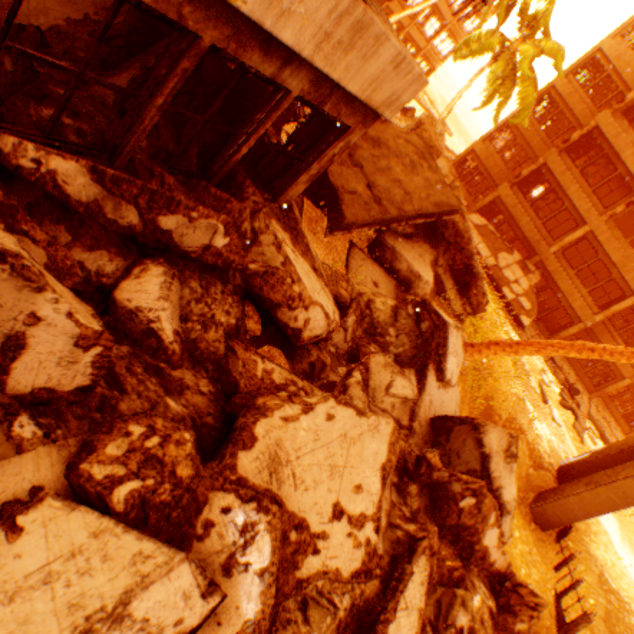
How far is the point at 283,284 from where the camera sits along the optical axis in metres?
5.60

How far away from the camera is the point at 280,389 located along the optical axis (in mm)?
5350

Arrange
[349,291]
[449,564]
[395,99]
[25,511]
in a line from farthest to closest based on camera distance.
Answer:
1. [349,291]
2. [395,99]
3. [449,564]
4. [25,511]

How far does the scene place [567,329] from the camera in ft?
94.9

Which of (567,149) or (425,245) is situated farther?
(567,149)

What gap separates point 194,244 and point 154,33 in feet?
10.2

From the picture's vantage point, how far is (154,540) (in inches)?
123

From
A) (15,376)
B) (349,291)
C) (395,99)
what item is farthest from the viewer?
(349,291)

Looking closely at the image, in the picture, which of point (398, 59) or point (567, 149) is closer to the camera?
point (398, 59)

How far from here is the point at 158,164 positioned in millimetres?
5295

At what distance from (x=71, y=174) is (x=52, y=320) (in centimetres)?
172

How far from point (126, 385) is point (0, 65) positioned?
3.00 metres

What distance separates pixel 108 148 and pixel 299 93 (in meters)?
2.15

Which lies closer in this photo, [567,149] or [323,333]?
[323,333]

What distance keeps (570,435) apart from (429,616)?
887 inches

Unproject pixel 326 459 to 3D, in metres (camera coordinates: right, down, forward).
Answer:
(0.09, 1.44, 4.46)

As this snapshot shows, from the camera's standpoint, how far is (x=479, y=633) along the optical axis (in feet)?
17.0

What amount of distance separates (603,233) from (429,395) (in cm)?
2539

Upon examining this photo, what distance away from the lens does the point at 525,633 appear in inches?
224

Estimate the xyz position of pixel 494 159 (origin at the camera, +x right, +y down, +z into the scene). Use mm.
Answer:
(12905, -11281, 35336)

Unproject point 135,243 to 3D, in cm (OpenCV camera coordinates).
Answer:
(-189, -74, 480)

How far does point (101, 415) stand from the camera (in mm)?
3939

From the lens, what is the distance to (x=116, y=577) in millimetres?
2862
